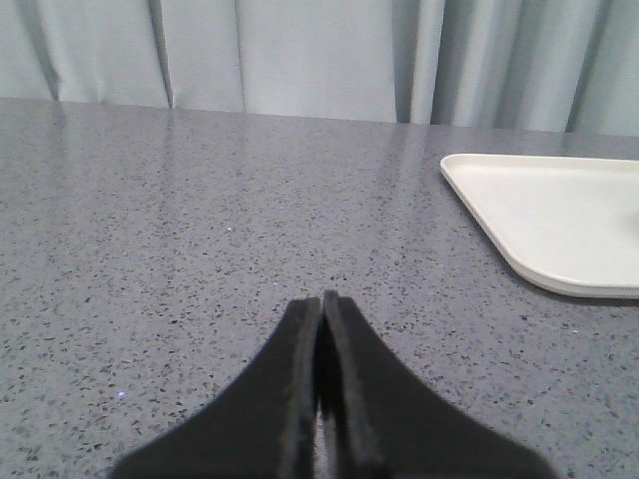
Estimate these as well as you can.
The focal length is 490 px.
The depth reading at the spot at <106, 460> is 16.5 centimeters.
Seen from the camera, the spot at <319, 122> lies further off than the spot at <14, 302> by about 34.1 centimeters.
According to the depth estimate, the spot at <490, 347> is 22.8 centimeters from the camera.
